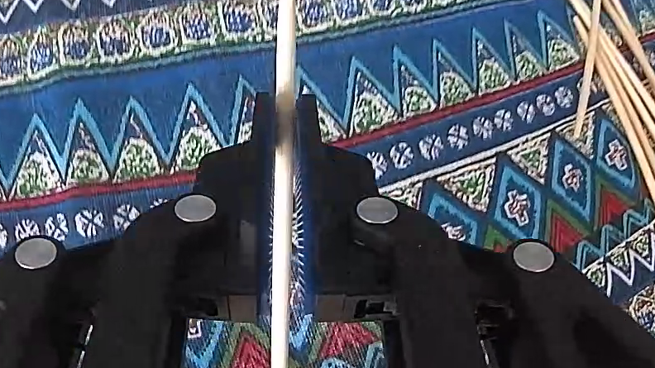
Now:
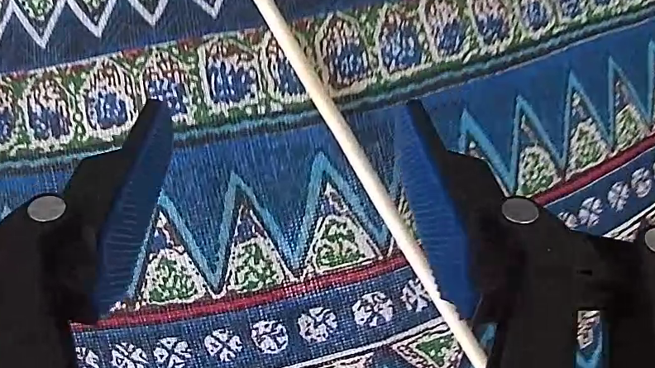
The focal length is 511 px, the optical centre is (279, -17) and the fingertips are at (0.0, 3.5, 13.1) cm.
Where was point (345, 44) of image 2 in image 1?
[311, 0]
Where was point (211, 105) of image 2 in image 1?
[225, 34]
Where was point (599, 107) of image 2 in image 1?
[499, 51]
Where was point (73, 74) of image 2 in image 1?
[133, 18]
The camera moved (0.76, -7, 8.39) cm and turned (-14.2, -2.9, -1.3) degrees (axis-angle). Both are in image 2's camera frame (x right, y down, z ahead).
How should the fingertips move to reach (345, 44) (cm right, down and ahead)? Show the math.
Match in image 1: (311, 0)
Lens distortion: small
Without the rotation = (311, 0) rotated by (14.2, 2.9, 1.3) degrees = (339, -128)
Shift in y = -128 - 44 = -172 px
Pixels from centre = -128 - (-17) = -111 px
Depth = (focal length × move down - pixels from centre × move ahead) / shift = (511 × (-7) - (-111) × 8.39) / (-172) = (-3577 - (-931.29)) / (-172) = -2645.71 / (-172) = 15.4 cm
Right of the camera = (x - centre x) × depth / focal length = (345 - 279) × 15.4 / 511 = 2.0 cm
Down from the camera = (y - centre y) × depth / focal length = (44 - (-17)) × 15.4 / 511 = 1.8 cm
Offset = (right, down, depth) - fingertips = (2.0, 1.8, 15.4) - (0.0, 3.5, 13.1) = (2.0, -1.7, 2.3) cm
If I closed now, would that point be between the fingertips? no
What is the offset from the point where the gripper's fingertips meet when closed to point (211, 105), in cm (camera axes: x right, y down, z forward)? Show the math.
Match in image 1: (225, 34)
Lens distortion: small
Without the rotation = (225, 34) rotated by (14.2, 2.9, 1.3) degrees = (251, -94)
Shift in y = -94 - 105 = -199 px
Pixels from centre = -94 - (-17) = -77 px
Depth = (focal length × move down - pixels from centre × move ahead) / shift = (511 × (-7) - (-77) × 8.39) / (-199) = (-3577 - (-646.03)) / (-199) = -2930.97 / (-199) = 14.7 cm
Right of the camera = (x - centre x) × depth / focal length = (211 - 279) × 14.7 / 511 = -2.0 cm
Down from the camera = (y - centre y) × depth / focal length = (105 - (-17)) × 14.7 / 511 = 3.5 cm
Offset = (right, down, depth) - fingertips = (-2.0, 3.5, 14.7) - (0.0, 3.5, 13.1) = (-2.0, 0.0, 1.6) cm
If I closed now, would that point be between the fingertips? no
